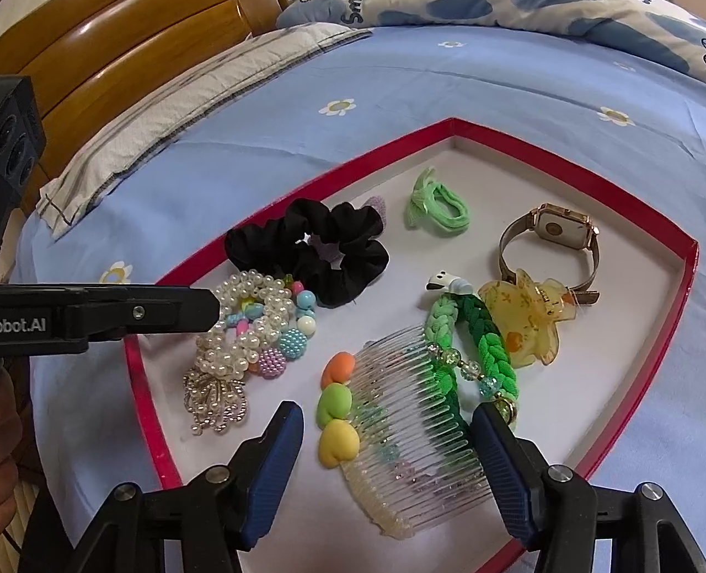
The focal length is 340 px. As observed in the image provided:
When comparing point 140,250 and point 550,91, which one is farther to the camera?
point 550,91

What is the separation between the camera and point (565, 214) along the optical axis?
0.517ft

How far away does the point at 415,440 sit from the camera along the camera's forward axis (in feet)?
0.37

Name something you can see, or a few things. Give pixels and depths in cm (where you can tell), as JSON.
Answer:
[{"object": "red-rimmed white tray", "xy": [685, 281]}, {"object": "clear hair comb", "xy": [416, 438]}, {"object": "folded blanket", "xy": [157, 124], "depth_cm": 45.3}, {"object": "green hair tie", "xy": [438, 206]}, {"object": "wooden headboard", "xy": [118, 25]}, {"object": "gold watch", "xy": [554, 234], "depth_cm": 16.8}]

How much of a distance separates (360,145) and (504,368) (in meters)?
0.24

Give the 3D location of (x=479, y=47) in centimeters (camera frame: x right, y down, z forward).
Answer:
(20.1, -42.0, 44.8)

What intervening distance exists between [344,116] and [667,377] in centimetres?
36.2

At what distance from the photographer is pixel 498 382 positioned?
0.382ft

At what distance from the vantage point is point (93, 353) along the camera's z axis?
191mm

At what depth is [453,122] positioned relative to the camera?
24.7cm

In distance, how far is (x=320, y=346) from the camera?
162 millimetres

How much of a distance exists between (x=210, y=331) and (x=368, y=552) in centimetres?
12.9

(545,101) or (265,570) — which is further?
(545,101)

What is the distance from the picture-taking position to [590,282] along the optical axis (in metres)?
0.14

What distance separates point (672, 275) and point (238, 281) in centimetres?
25.6

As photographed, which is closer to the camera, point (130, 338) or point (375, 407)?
point (375, 407)

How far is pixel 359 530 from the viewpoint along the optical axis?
0.10 meters

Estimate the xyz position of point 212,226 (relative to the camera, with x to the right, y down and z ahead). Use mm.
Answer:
(-113, -50, 256)
